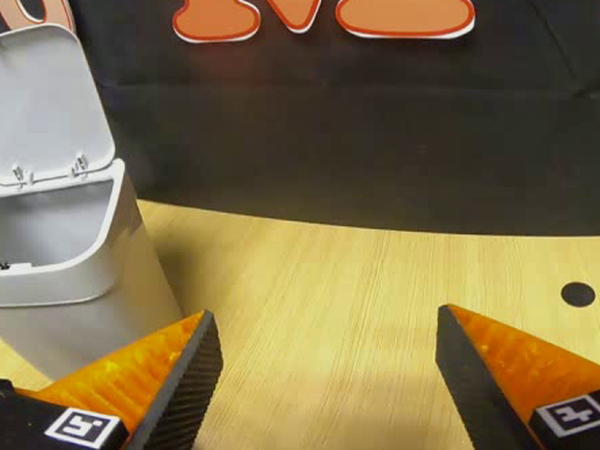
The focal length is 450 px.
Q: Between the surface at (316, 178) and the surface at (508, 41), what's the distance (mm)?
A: Around 366 millimeters.
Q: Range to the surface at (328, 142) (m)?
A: Around 0.621 meters.
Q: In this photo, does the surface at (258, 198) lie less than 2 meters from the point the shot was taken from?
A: Yes.
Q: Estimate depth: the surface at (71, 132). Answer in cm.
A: Around 48.6 centimeters.
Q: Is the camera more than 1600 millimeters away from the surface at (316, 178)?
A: No.
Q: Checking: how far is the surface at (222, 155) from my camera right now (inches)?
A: Around 26.7 inches.
